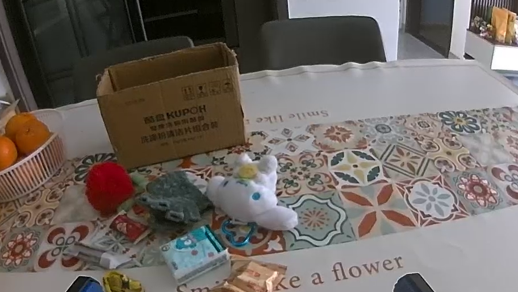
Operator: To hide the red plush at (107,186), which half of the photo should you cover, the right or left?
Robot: Left
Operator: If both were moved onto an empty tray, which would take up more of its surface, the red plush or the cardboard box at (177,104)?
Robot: The cardboard box
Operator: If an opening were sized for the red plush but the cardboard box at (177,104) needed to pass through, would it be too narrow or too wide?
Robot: Too narrow
